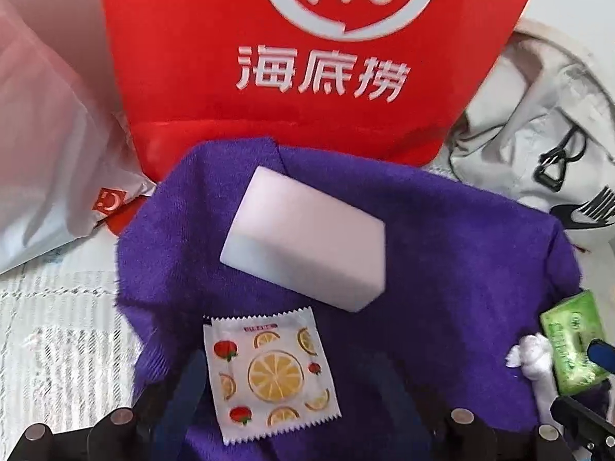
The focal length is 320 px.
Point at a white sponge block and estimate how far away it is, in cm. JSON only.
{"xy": [305, 243], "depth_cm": 15.3}
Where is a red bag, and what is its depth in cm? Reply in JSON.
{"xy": [297, 41], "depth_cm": 12.7}
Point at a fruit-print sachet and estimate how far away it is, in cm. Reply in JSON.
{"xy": [276, 378], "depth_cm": 15.2}
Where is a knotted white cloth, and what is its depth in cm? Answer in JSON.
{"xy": [533, 357], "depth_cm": 17.0}
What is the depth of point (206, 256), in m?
0.158
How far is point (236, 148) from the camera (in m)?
0.177
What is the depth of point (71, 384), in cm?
13.8
